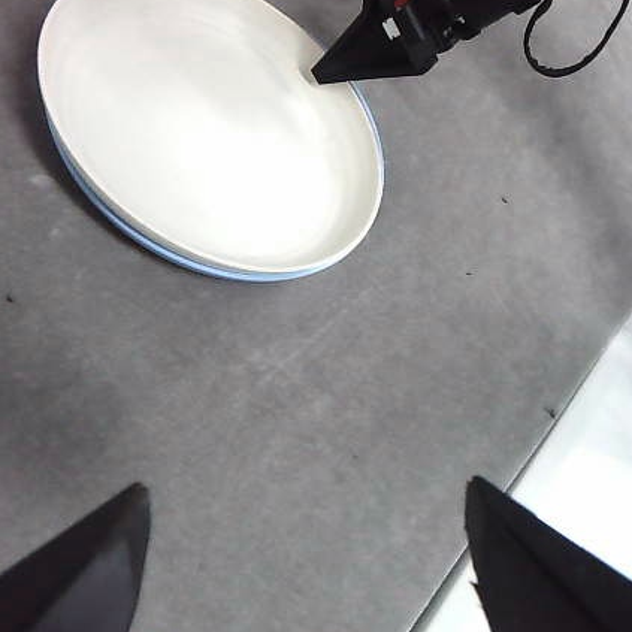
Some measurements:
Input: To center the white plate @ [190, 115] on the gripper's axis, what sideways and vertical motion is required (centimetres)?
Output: Left: 7.1 cm, then up: 5.3 cm
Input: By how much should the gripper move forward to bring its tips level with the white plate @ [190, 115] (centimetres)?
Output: Approximately 31.5 cm
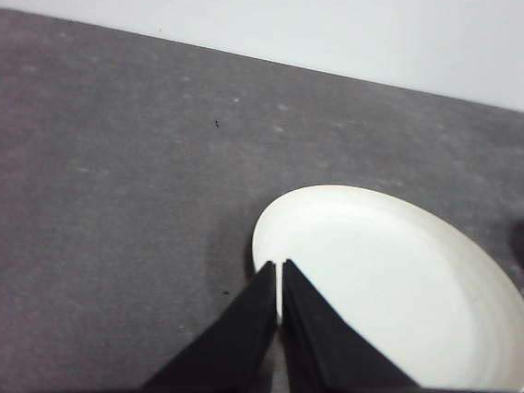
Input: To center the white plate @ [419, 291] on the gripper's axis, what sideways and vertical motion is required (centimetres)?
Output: Right: 10.4 cm, then down: 12.5 cm
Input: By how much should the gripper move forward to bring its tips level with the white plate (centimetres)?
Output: Approximately 16.2 cm
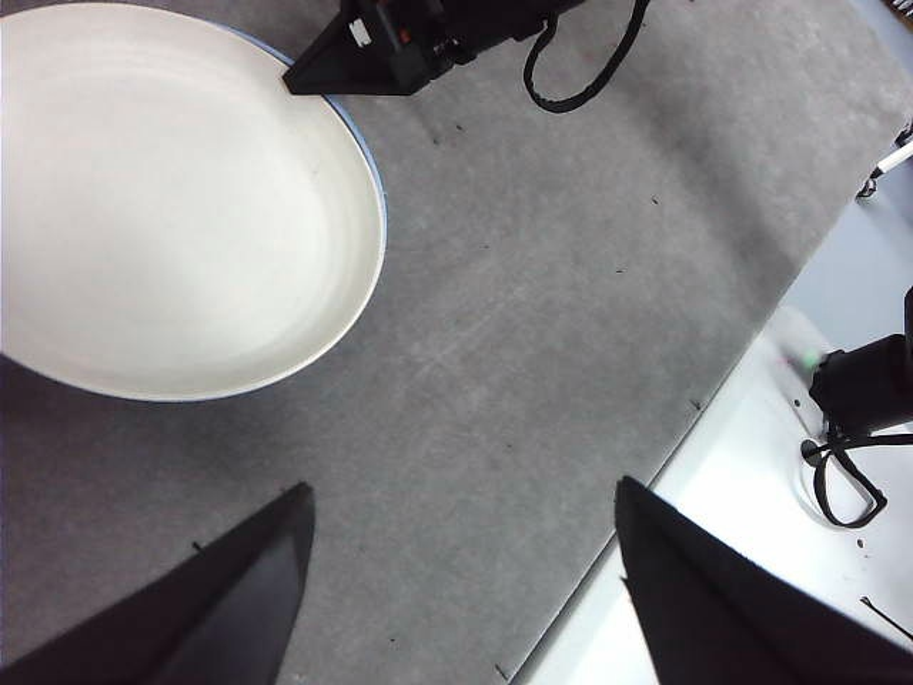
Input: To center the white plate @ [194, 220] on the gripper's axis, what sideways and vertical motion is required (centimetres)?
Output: Left: 12.6 cm, then up: 1.9 cm
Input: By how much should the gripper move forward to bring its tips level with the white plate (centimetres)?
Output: Approximately 19.5 cm
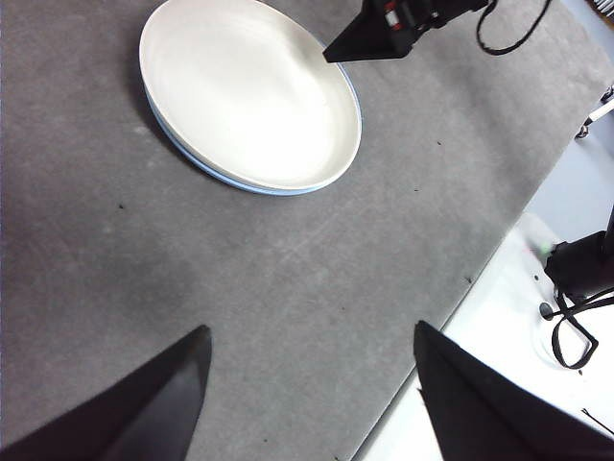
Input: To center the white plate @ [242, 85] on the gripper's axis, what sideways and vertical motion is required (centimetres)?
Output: Left: 6.8 cm, then up: 5.5 cm
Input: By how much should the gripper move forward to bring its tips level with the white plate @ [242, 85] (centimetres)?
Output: Approximately 32.0 cm
